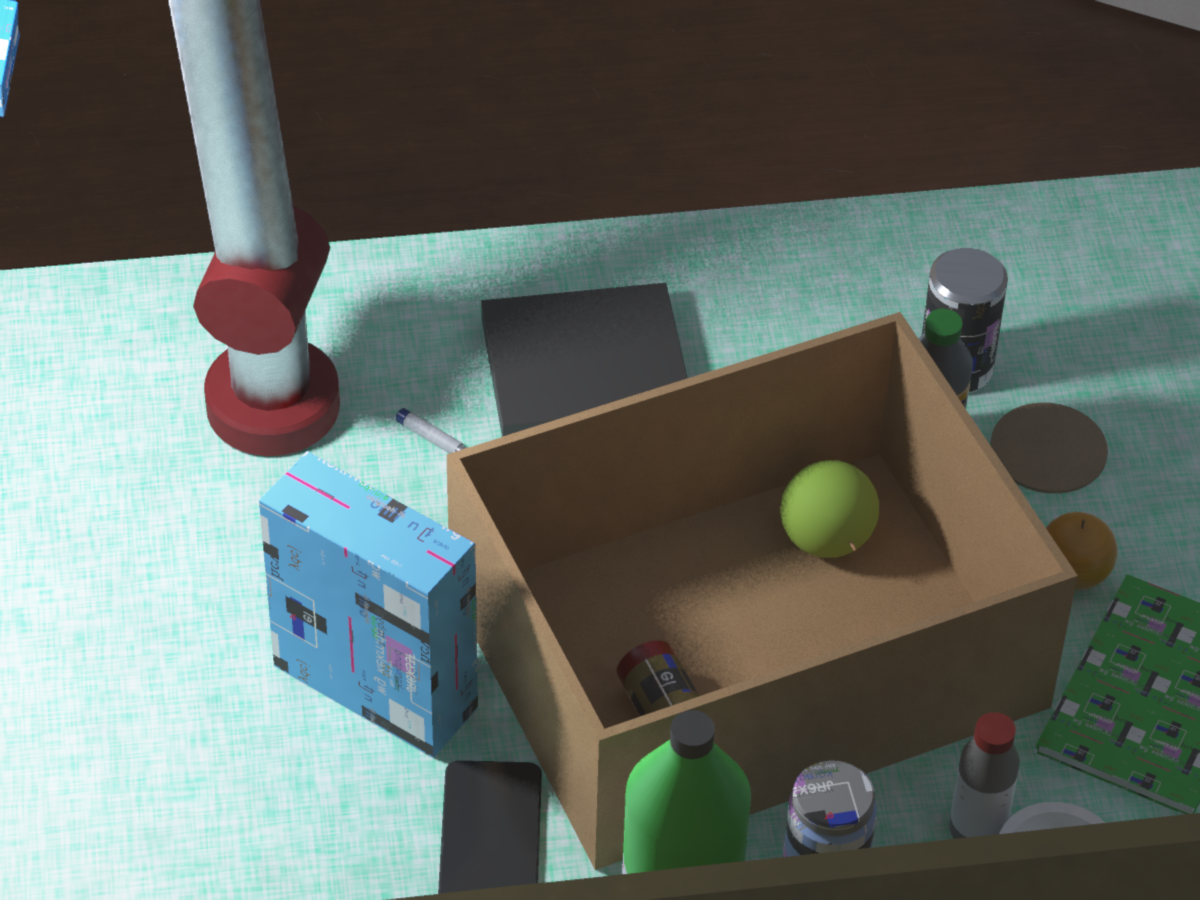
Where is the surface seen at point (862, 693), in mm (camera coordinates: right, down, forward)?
(201, 186, 2584)

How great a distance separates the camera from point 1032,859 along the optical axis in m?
2.056

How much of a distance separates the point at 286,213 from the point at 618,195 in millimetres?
1730

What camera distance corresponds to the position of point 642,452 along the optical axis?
2.747 m

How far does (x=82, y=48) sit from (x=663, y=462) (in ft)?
6.700

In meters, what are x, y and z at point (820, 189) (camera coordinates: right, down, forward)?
(0.289, -0.341, 4.432)

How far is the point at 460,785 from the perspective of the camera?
2.648 metres

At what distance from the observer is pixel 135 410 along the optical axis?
290.8 cm

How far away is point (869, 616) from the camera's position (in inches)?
109.13

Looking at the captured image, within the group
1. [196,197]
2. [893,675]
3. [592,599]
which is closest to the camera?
[893,675]

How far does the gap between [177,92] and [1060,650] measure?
7.166ft

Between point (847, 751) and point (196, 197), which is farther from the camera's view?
point (196, 197)

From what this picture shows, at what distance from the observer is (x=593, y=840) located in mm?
2585

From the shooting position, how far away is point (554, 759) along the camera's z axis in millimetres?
2624

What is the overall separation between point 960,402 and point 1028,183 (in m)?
0.468

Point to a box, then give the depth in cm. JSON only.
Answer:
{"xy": [578, 350], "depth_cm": 292.9}

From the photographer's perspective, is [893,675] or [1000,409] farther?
[1000,409]

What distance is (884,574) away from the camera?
2.801 meters
